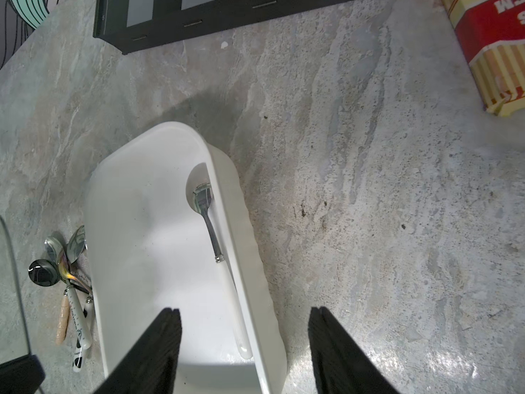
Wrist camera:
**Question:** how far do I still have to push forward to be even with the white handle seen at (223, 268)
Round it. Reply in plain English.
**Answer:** 4 inches from the fingertips.

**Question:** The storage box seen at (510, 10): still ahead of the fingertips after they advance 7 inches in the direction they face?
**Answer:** no

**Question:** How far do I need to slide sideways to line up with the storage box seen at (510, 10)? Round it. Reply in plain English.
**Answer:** Close to 6 inches right.

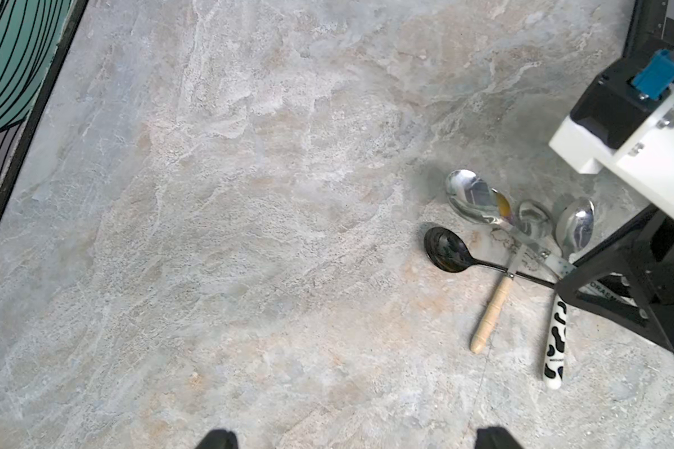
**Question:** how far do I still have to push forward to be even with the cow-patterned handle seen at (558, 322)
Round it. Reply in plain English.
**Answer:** 8 inches from the fingertips.

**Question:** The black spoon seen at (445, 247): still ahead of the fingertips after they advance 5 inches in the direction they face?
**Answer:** yes

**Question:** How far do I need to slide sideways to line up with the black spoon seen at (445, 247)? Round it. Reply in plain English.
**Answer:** Close to 3 inches right.

